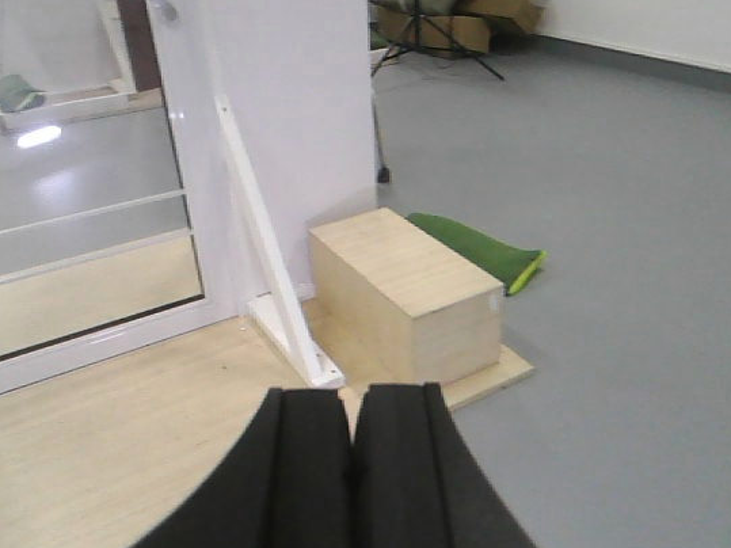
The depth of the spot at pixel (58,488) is 128.4 centimeters.
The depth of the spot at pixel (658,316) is 174.4 centimeters.
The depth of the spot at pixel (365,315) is 156.8 centimeters.
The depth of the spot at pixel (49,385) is 155.3 centimeters.
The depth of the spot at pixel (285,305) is 150.8 centimeters.
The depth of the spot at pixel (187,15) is 142.1 centimeters.
